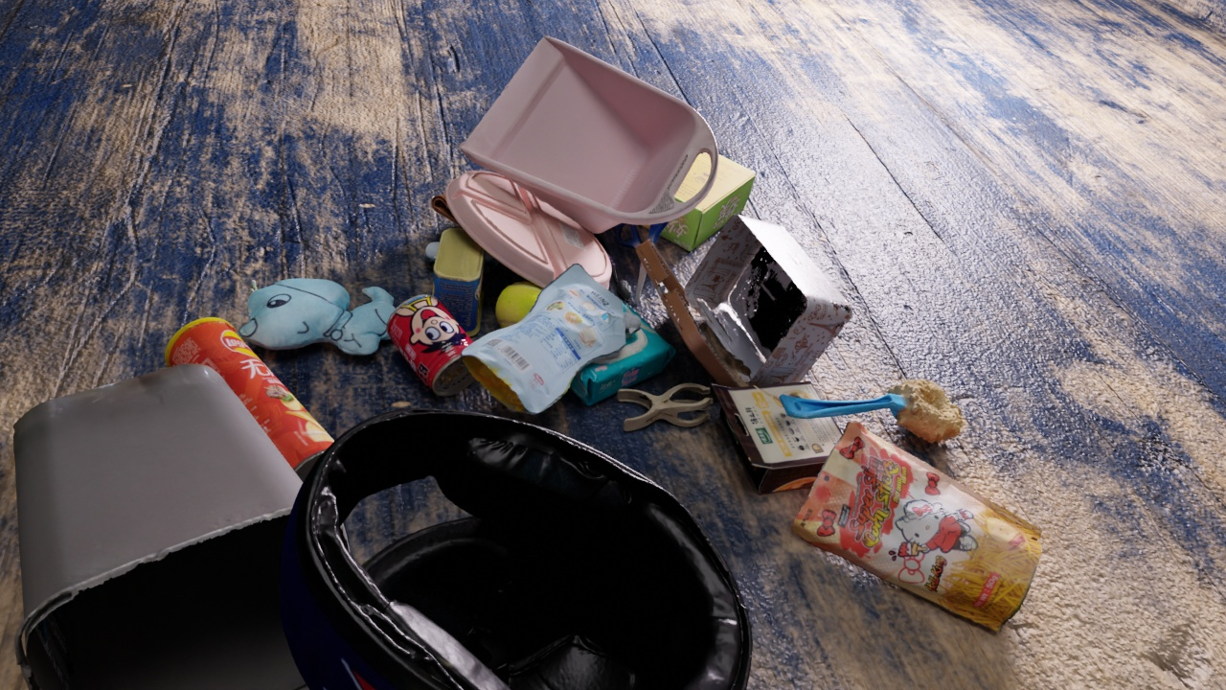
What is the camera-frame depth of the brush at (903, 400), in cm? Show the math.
Edge pixels: (781, 398), (961, 430)
Actual span across the view ≈ 19.6 cm
Span in pixels = sqrt((961 - 781)^2 + (430 - 398)^2) = 183 px
Focal length ≈ 880 px
Distance = focal length * actual span / span in pixels = 880 * 19.6 / 183 = 94.3 cm
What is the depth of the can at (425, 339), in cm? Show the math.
Edge pixels: (403, 303), (466, 388)
Actual span across the view ≈ 11.1 cm
Span in pixels = sqrt((466 - 403)^2 + (388 - 303)^2) = 106 px
Distance = focal length * actual span / span in pixels = 880 * 11.1 / 106 = 92.2 cm
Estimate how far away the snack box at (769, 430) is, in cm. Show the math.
Edge pixels: (731, 432), (840, 432)
Actual span across the view ≈ 11.5 cm
Span in pixels = 840 - 731 = 109 px
Distance = focal length * actual span / span in pixels = 880 * 11.5 / 109 = 92.8 cm
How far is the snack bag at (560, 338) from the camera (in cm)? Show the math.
Edge pixels: (490, 393), (612, 293)
Actual span across the view ≈ 16.4 cm
Span in pixels = sqrt((612 - 490)^2 + (393 - 293)^2) = 158 px
Distance = focal length * actual span / span in pixels = 880 * 16.4 / 158 = 91.3 cm
